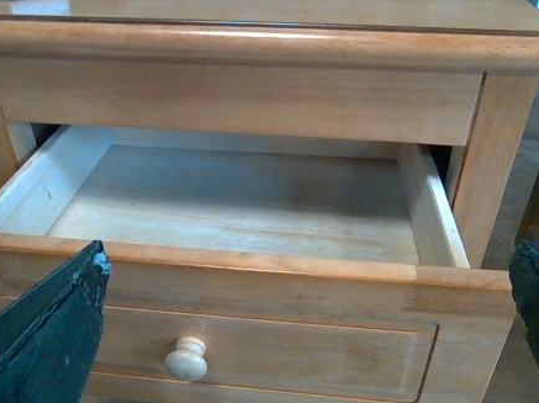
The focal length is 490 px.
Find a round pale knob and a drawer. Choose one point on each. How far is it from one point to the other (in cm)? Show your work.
Round pale knob: at (186, 364), depth: about 28.7 cm
Drawer: at (271, 271), depth: about 26.3 cm
Gap across the image: about 7.8 cm
Depth gap = 28.7 - 26.3 = 2.4 cm
Straight-line distance = sqrt(gap across the image^2 + depth gap^2) = sqrt(7.8^2 + 2.4^2) = 8.2 cm
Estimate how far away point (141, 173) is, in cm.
52.1
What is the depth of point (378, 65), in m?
0.33
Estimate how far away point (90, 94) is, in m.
0.38
